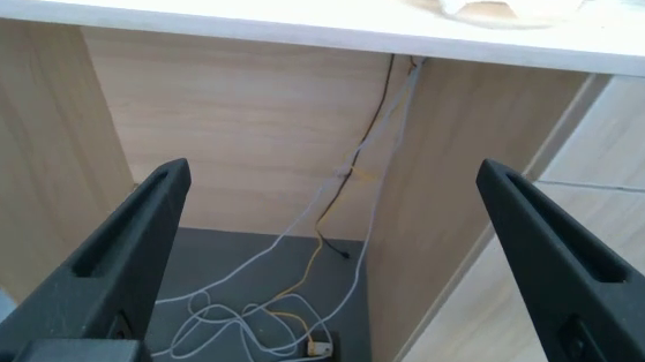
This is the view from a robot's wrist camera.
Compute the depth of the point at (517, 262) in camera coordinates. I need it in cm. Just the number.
11.0
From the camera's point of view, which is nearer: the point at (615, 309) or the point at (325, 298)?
point at (615, 309)
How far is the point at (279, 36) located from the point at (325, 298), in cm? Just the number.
92.2
